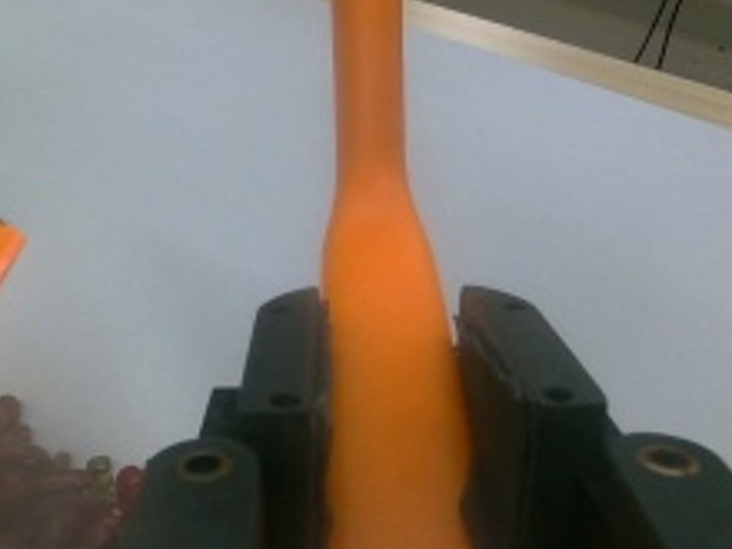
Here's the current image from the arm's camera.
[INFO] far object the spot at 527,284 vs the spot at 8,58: spot at 8,58
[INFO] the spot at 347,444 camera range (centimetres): 8.9
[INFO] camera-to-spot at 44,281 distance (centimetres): 22.2
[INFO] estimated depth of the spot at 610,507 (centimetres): 6.9
